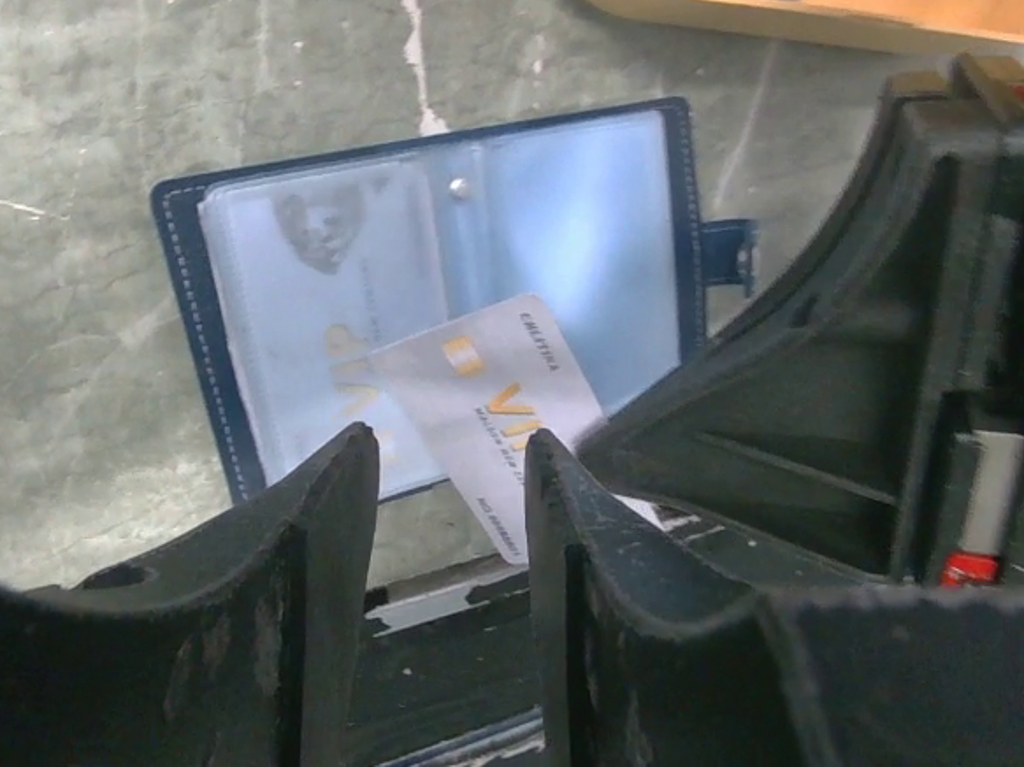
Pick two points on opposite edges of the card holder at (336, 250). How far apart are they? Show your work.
Real size ≈ 17.6 cm
Edge pixels: (193, 353), (751, 259)
Size in pixels = √((751 - 193)² + (353 - 259)²) = 566 px
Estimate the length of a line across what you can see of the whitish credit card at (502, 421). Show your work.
Real size ≈ 4.8 cm
Edge pixels: (442, 462), (580, 369)
Size in pixels = √((580 - 442)² + (462 - 369)²) = 166 px
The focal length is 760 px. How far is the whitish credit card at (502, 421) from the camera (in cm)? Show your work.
Distance = focal length · real size / size in pixels = 760 · 4.8 / 166 = 22.0 cm
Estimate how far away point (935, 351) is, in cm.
13.4
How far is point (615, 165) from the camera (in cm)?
22.3
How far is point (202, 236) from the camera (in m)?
0.189
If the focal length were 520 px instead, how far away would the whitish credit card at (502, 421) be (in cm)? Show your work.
Distance = focal length · real size / size in pixels = 520 · 4.8 / 166 = 15.0 cm
